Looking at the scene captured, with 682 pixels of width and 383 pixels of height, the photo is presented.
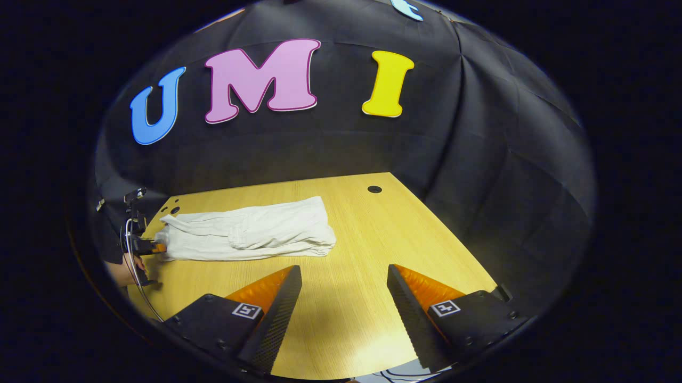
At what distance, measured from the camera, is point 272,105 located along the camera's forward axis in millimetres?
404

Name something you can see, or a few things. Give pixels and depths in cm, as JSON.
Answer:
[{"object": "booth wall", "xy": [479, 159], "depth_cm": 53.2}]

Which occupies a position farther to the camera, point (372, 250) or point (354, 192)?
point (354, 192)

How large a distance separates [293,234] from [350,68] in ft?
1.811

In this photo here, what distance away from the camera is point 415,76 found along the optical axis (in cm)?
41.9

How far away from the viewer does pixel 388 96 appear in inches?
18.53

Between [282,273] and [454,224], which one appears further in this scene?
[454,224]

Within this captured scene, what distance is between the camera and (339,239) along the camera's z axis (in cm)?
42.4

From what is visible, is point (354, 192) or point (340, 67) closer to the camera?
point (340, 67)

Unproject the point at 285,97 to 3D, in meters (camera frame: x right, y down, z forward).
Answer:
(-0.165, -0.324, 0.398)

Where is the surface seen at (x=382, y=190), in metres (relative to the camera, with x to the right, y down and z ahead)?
(0.155, -0.024, 0.636)

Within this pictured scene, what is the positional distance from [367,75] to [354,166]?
0.403 m

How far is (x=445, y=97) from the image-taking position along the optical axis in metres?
0.498

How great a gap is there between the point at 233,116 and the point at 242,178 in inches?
11.09

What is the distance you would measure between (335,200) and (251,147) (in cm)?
35.5

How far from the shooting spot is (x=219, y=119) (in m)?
0.375

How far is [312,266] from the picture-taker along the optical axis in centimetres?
34.6

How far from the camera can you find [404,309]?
8.5 cm
